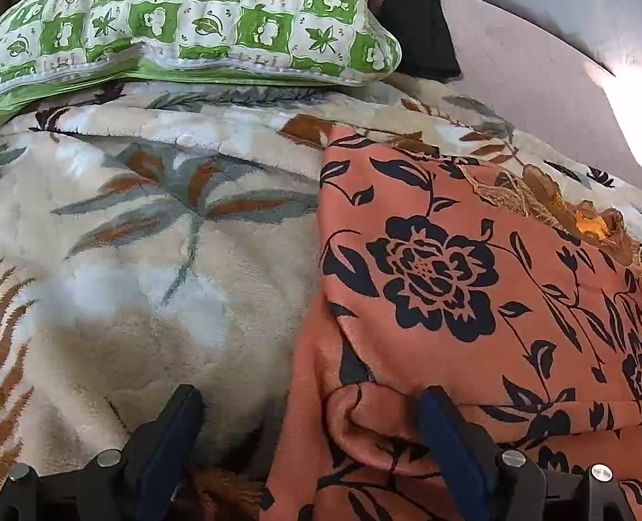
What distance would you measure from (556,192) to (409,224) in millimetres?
200

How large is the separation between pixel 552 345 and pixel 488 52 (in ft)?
1.282

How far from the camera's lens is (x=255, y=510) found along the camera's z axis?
8.0 cm

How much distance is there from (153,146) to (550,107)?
476 mm

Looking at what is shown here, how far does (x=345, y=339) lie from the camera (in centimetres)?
11.7

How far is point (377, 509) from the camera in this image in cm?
8.3

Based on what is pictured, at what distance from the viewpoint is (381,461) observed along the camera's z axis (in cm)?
9.4

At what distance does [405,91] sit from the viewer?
36.1cm

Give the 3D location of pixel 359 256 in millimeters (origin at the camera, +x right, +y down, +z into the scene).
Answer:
(17, -2, 145)

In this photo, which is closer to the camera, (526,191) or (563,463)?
(563,463)

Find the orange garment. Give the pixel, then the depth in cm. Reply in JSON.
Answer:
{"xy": [503, 363], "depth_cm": 12.2}

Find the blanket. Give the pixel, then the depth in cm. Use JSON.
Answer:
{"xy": [89, 280], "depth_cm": 13.3}

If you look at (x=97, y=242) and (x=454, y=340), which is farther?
(x=97, y=242)

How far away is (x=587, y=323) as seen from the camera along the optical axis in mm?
150

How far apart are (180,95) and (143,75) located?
0.158 ft

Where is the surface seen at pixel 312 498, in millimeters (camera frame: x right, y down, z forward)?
(-2, 69, 81)

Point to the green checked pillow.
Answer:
[178, 16]

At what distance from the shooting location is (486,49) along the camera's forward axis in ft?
1.114

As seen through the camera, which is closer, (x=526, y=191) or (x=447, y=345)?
(x=447, y=345)

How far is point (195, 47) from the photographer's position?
233 millimetres
